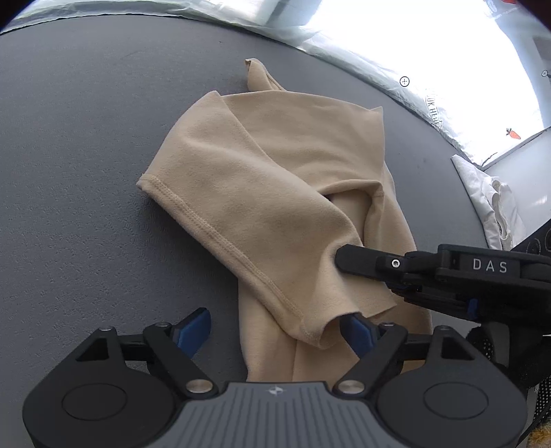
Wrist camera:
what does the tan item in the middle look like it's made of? soft fabric
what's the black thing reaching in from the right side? It looks like another robot gripper or arm.
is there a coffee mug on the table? no, no mug in view
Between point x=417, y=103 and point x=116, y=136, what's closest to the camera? Point x=116, y=136.
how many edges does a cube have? 12
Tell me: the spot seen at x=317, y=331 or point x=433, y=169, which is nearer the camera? The spot seen at x=317, y=331.
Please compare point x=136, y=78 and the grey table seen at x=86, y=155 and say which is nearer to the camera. The grey table seen at x=86, y=155.
